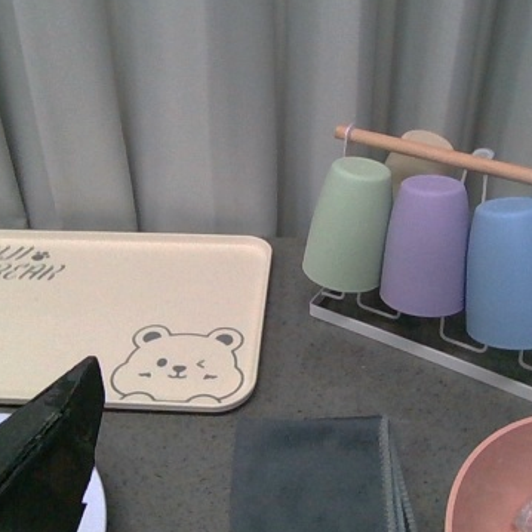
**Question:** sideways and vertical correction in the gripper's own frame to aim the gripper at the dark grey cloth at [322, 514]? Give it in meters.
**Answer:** right 0.02 meters, then down 0.29 meters

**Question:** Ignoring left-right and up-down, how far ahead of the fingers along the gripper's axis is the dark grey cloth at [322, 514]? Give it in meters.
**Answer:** roughly 0.18 meters

